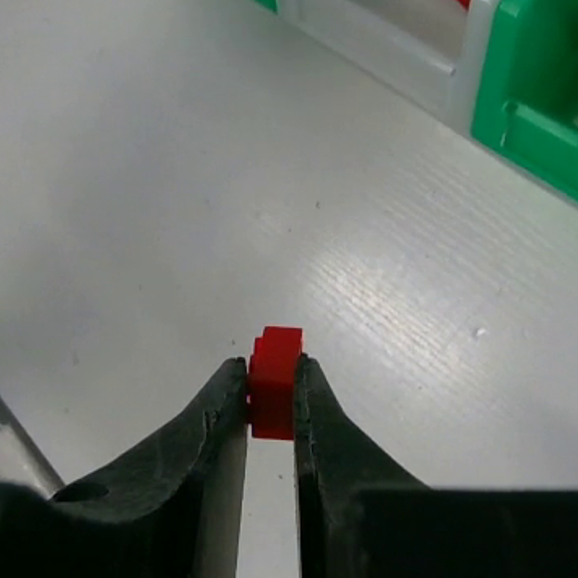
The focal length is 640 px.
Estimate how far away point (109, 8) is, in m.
0.43
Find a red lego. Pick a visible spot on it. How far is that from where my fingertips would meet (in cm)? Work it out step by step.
Where the fingertips would meet: at (271, 373), depth ≈ 14.9 cm
Red lego: at (278, 346), depth ≈ 14.9 cm
Forward = object depth − fingertip depth = 14.9 − 14.9 = 0.0 cm
Right of the fingertips ≈ 0.2 cm
Down from the fingertips ≈ -0.6 cm
Distance = √(forward² + right² + down²) = √(0.0² + 0.2² + (-0.6)²) = 0.6 cm
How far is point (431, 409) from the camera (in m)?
0.31
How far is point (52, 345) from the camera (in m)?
0.47
